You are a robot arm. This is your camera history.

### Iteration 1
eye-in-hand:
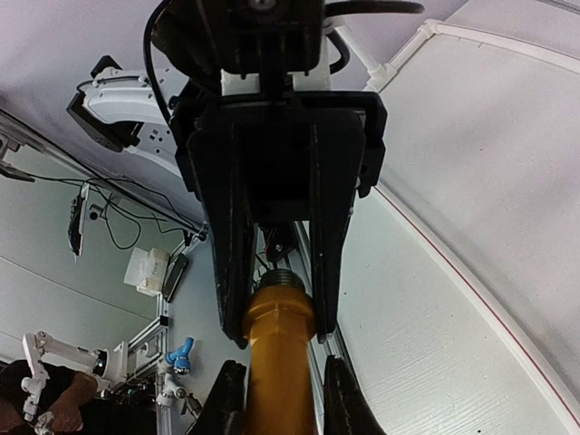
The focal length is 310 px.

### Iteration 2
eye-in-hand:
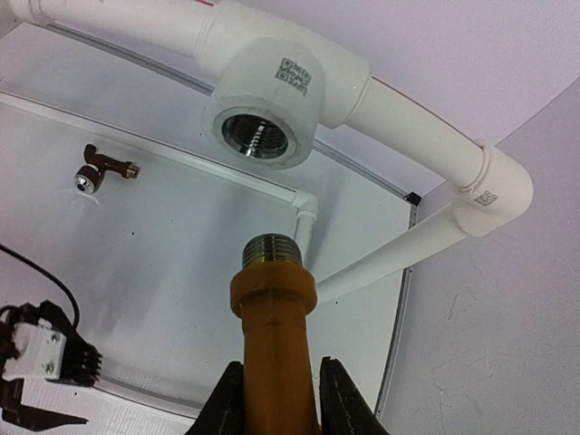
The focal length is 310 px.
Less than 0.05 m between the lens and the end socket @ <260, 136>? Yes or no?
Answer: No
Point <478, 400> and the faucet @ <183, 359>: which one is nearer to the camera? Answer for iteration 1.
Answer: point <478, 400>
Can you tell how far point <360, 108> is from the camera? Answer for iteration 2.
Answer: The camera is 0.114 m from point <360, 108>.
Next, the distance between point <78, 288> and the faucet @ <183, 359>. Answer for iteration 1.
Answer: My estimate is 1.265 m.
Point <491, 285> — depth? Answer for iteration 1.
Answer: Roughly 0.316 m from the viewpoint.
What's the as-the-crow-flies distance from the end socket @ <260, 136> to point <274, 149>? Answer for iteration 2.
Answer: About 0.006 m apart.
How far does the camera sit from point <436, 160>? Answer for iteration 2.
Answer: Around 0.129 m.
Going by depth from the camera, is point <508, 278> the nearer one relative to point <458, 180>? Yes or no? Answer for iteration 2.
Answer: No
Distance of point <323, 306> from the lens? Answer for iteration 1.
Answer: Somewhere near 0.107 m.
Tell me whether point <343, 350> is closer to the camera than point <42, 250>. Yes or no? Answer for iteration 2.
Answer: No
